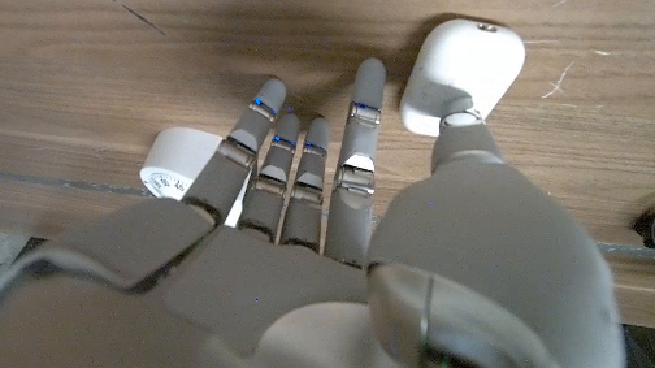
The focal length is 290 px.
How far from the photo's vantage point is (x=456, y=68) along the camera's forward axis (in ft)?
0.42

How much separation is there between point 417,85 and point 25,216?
0.62 m

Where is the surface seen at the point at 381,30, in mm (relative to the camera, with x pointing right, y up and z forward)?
(26, 68, 136)

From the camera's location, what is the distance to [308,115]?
18.9cm

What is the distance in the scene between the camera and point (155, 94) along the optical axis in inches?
7.59

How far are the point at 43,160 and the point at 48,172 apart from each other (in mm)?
28

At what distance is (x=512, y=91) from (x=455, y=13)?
5.8 centimetres

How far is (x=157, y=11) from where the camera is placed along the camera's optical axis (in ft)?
0.47

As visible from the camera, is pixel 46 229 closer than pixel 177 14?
No

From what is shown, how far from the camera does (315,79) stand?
0.542ft

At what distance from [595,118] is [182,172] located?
10.12 inches

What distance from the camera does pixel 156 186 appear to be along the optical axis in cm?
22.4

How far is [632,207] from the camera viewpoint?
8.88 inches

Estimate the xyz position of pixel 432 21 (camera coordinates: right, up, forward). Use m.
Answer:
(0.048, 0.069, 0.130)

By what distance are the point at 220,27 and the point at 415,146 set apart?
0.14 meters

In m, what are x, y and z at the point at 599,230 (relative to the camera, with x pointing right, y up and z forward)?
(0.242, -0.038, 0.259)

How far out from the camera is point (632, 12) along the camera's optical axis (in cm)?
11.7

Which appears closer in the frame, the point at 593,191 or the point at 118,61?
the point at 118,61

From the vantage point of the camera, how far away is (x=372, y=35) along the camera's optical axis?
139 millimetres

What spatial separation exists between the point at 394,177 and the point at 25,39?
255 millimetres

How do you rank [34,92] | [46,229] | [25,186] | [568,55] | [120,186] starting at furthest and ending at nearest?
[46,229]
[25,186]
[120,186]
[34,92]
[568,55]

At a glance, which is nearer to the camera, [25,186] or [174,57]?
[174,57]

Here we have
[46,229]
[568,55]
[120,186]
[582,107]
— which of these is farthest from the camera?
[46,229]
